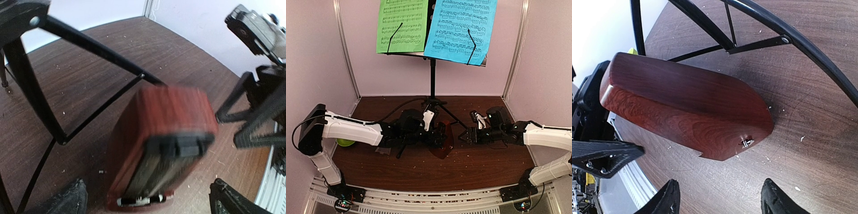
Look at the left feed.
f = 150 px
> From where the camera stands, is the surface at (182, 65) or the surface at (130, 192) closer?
surface at (130, 192)
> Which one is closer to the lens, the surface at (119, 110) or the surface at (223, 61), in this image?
surface at (119, 110)
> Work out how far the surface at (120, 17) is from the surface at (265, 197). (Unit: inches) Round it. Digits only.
31
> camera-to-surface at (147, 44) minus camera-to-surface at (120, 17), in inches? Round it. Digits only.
-4
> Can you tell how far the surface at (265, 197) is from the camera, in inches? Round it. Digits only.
9
